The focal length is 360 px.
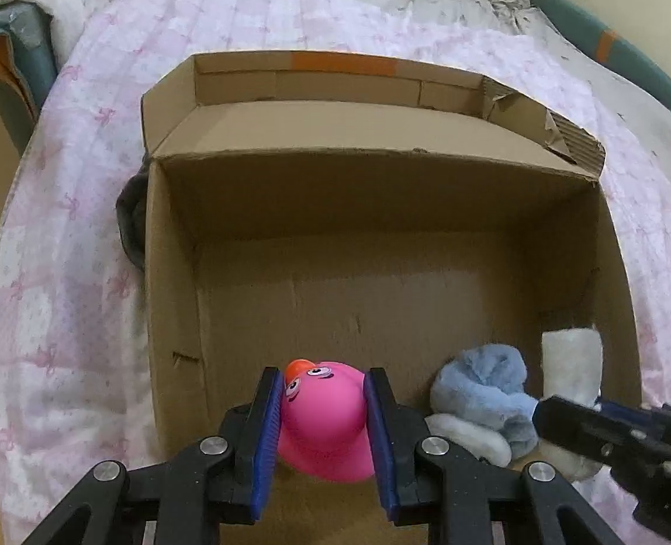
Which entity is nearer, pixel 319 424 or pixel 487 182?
pixel 319 424

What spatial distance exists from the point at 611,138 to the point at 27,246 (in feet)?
3.077

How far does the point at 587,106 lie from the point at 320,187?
0.743 metres

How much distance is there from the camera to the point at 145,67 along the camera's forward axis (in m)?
0.351

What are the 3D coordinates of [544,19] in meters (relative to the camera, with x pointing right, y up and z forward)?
(0.817, 0.984, 0.959)

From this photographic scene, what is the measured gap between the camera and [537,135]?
0.857ft

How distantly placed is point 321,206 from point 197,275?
3.76 inches

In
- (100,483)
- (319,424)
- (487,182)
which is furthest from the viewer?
(487,182)

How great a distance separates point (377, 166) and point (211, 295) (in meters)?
0.136

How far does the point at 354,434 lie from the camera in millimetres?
109

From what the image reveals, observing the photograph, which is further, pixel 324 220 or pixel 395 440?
pixel 324 220

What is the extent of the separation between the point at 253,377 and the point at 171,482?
0.161 meters

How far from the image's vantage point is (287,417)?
0.371 feet

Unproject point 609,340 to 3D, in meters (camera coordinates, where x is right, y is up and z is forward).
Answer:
(0.201, -0.048, 0.204)

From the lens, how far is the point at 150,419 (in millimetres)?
204

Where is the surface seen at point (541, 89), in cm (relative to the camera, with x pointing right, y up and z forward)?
(43.0, 38.3, 58.8)

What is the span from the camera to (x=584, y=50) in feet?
2.861

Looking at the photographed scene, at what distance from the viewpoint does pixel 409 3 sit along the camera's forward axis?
0.759 meters

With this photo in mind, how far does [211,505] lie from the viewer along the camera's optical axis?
6.3 cm

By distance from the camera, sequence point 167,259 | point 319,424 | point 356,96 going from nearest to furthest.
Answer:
point 319,424, point 167,259, point 356,96

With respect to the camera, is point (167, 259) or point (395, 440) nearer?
point (395, 440)

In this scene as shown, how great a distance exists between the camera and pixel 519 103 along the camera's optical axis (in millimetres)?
281

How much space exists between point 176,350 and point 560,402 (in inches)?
6.62
